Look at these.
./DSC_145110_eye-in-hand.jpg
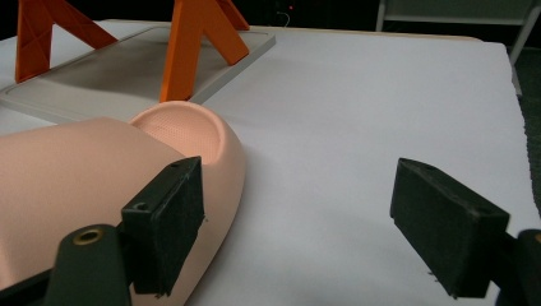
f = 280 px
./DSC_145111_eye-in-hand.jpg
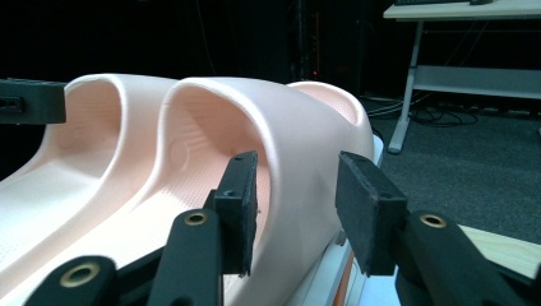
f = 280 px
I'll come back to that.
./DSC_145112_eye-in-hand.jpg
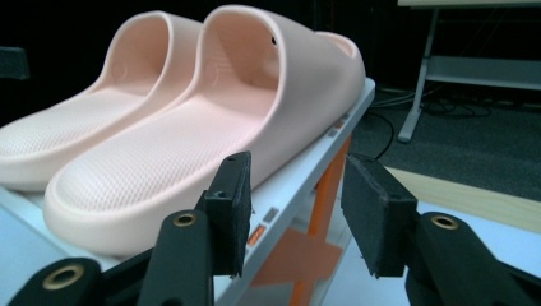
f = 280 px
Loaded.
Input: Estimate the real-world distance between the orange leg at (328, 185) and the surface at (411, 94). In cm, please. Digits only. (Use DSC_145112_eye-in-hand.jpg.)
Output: 208.7
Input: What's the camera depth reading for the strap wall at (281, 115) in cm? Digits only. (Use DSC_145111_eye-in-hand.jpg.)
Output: 10.3
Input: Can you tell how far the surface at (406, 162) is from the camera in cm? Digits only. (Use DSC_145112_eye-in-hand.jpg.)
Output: 148.0
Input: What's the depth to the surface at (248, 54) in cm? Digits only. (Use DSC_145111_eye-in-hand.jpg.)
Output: 160.1
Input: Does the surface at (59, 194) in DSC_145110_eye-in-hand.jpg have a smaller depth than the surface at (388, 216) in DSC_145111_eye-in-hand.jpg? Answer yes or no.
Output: No
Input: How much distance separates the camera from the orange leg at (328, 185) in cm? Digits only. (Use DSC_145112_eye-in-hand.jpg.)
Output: 19.6
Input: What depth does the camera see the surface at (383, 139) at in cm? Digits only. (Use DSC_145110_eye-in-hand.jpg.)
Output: 20.5
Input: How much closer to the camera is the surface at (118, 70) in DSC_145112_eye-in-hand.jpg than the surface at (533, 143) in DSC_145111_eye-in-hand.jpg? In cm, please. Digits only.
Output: 126.6
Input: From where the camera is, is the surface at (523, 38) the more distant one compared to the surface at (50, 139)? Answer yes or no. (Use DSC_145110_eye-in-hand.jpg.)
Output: Yes
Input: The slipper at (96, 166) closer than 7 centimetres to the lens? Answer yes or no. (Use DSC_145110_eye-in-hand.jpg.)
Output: No
